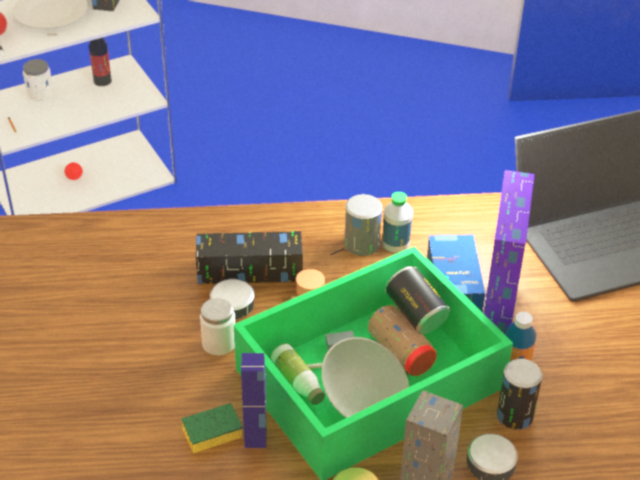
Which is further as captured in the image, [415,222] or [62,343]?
[415,222]

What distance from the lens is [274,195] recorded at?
395.8 cm

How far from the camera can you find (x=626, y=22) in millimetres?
4185

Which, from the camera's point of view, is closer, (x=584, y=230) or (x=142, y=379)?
(x=142, y=379)

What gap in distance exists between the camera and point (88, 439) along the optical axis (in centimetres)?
208.3

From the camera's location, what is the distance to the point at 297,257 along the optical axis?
92.13 inches

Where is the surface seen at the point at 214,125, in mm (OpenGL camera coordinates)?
(-378, 410, -4244)

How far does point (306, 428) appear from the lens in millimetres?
1994

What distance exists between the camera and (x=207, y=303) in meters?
2.198

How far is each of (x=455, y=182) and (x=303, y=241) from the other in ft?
5.362

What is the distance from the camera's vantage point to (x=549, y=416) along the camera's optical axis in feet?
7.001

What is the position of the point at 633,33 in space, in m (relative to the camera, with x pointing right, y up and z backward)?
(1.116, 0.735, -4.219)

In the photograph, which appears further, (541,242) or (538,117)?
(538,117)

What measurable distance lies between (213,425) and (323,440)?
8.99 inches

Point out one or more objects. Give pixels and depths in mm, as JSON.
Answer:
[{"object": "box", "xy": [459, 264], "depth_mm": 2345}]

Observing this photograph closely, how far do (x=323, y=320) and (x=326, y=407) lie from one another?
7.27 inches

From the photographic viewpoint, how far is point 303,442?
2031 millimetres

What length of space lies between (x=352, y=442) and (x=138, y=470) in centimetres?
37.2
